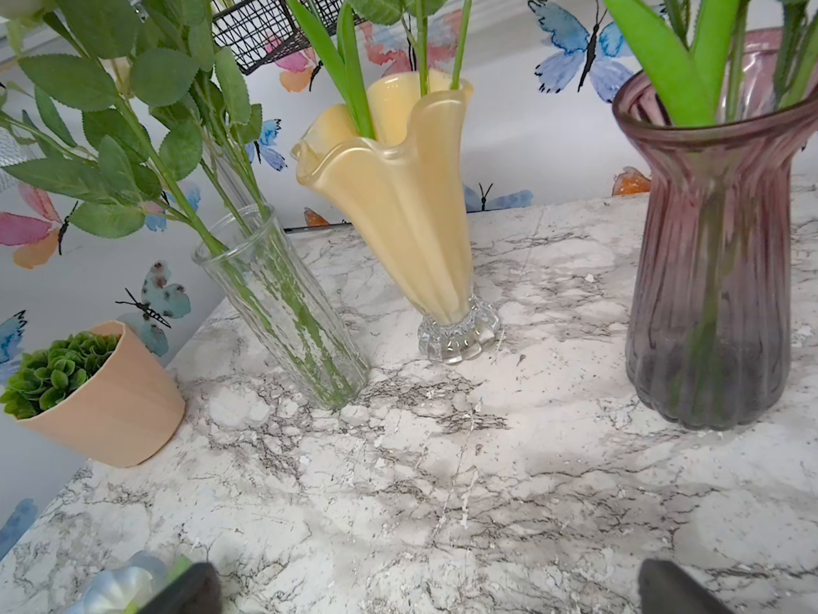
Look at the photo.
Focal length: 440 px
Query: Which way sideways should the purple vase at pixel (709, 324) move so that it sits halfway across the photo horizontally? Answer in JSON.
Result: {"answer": "left"}
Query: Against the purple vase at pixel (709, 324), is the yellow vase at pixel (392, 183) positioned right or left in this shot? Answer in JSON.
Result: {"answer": "left"}
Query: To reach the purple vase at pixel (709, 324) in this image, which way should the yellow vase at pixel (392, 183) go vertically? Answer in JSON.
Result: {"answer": "down"}
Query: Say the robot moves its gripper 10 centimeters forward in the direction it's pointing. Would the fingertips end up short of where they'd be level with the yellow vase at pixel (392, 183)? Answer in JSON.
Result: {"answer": true}
